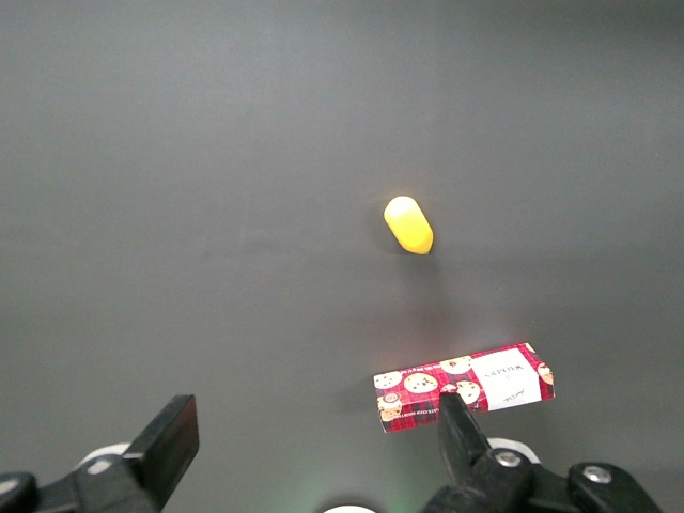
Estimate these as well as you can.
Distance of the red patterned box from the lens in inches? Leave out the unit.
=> 22.0
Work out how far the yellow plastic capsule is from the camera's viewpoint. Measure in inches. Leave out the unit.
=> 21.2
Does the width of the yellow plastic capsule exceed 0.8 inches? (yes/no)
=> Yes.
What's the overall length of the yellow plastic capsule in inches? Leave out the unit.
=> 3.5
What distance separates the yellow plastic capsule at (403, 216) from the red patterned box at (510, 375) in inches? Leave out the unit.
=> 10.3
